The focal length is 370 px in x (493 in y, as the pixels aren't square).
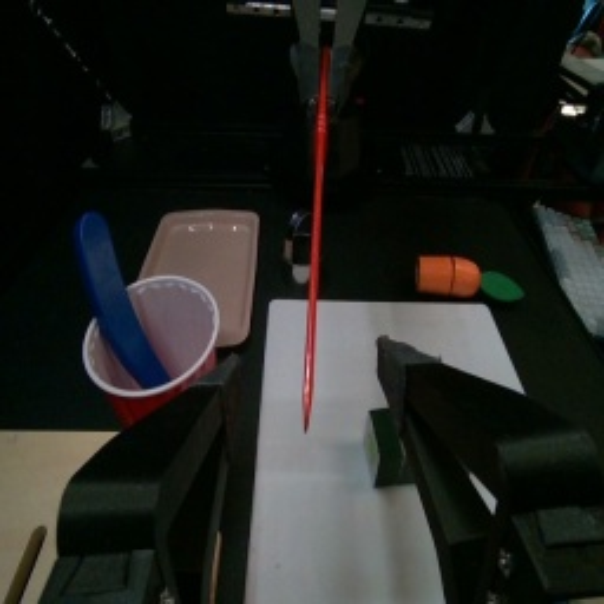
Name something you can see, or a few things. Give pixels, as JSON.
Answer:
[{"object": "orange toy", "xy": [449, 277]}, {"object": "roll", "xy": [385, 442]}, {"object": "pink tray", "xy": [189, 248]}]

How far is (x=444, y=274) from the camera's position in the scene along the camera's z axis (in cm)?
42.3
